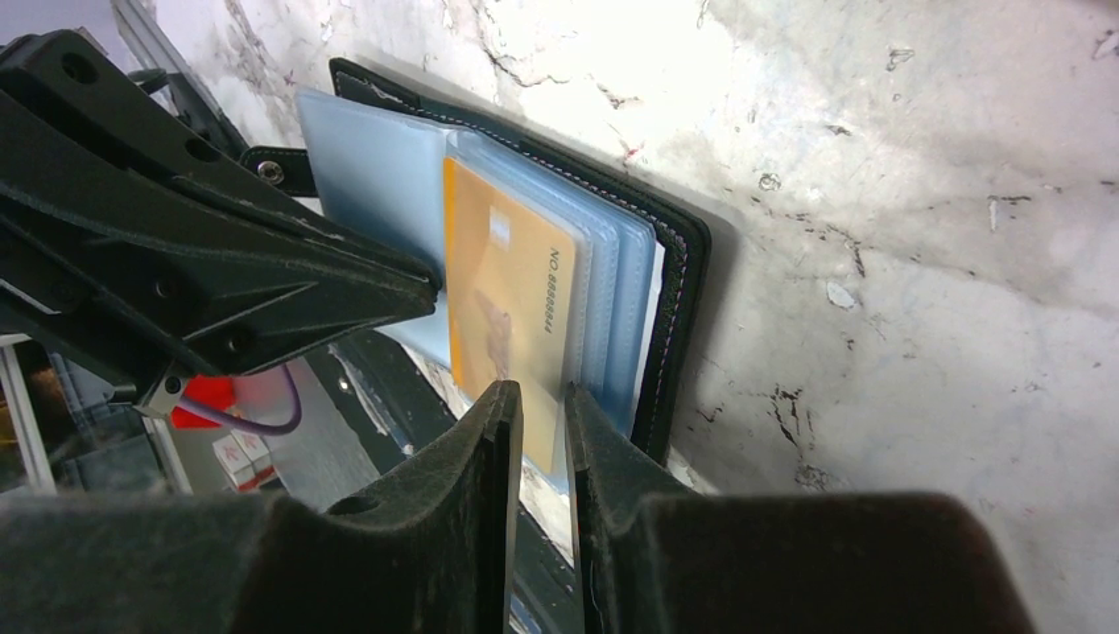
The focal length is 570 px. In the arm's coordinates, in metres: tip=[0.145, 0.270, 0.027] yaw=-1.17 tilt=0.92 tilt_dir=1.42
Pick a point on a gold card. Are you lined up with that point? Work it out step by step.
Gold card: at (511, 251)
Spot straight below the gripper: (560, 384)
Gap right in the picture ≈ -0.016 m
Gap up in the picture ≈ 0.034 m
Picture right, in the arm's axes = (cos(yaw), sin(yaw)) = (cos(-1.17), sin(-1.17)) = (0.390, -0.921)
Picture up, in the arm's axes = (-sin(yaw), cos(yaw)) = (0.921, 0.390)
Move = gap right · picture right + gap up · picture up = -0.016 · (0.390, -0.921) + 0.034 · (0.921, 0.390) = (0.025, 0.028) m
New position = tip + move = (0.145, 0.270) + (0.025, 0.028) = (0.170, 0.298) m
Distance to move = √(0.025² + 0.028²) = 0.038 m
Lined up (within 0.02 m)? 0.038 ≥ 0.02, so no
